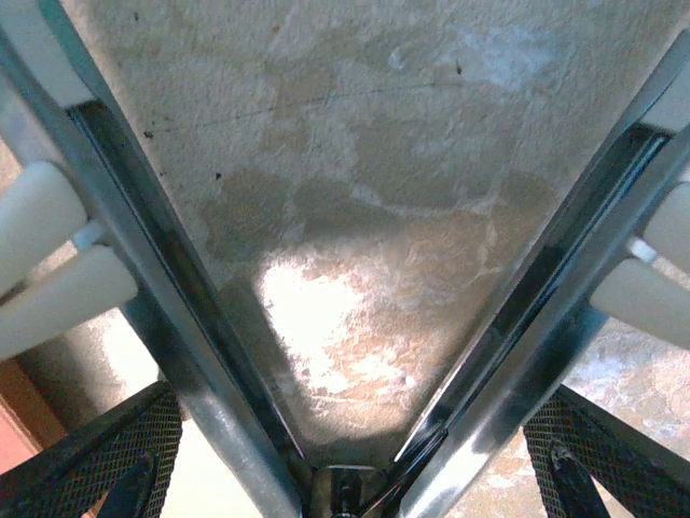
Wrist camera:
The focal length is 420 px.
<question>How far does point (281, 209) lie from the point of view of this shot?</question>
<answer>Around 3.0in</answer>
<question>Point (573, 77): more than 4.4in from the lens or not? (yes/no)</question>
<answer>No</answer>
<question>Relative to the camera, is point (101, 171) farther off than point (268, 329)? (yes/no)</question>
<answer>No</answer>
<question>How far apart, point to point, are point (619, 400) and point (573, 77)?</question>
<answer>Around 3.0in</answer>
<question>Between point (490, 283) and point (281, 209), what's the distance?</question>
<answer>Around 1.7in</answer>
